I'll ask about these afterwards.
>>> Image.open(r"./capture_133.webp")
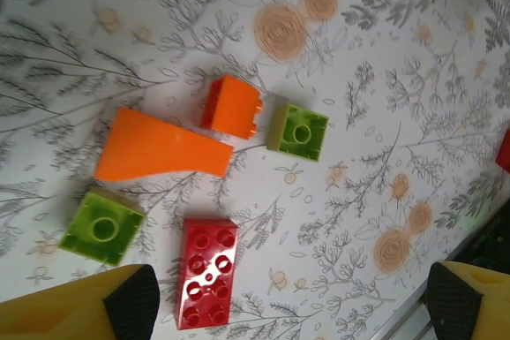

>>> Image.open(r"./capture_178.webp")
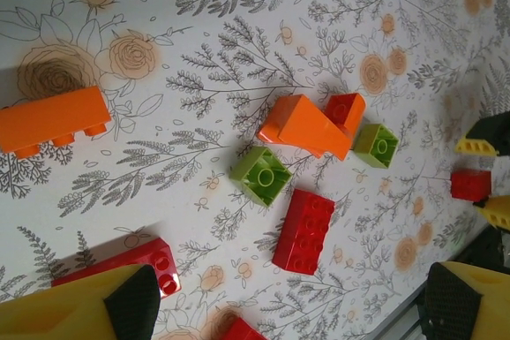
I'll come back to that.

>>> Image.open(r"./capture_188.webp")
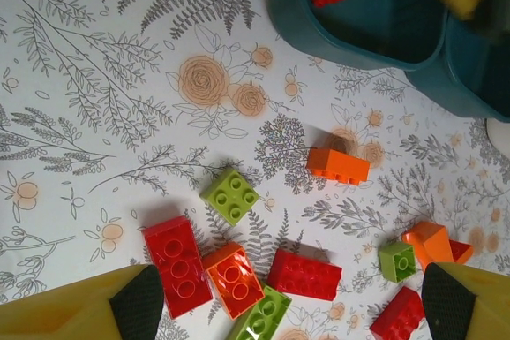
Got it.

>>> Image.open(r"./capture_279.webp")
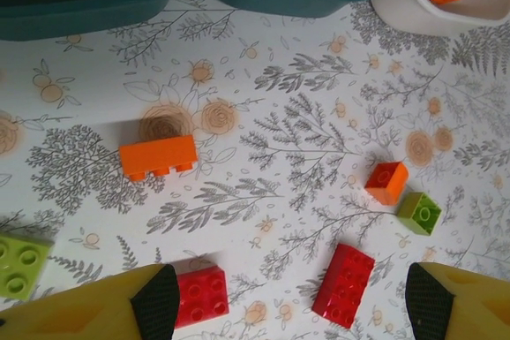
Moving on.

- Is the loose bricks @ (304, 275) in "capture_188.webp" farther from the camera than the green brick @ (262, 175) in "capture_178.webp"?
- Yep
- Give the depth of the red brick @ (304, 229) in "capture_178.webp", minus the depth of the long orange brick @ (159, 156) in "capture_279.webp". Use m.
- 0.05 meters
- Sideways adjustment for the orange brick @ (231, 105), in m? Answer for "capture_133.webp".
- 0.03 meters to the left
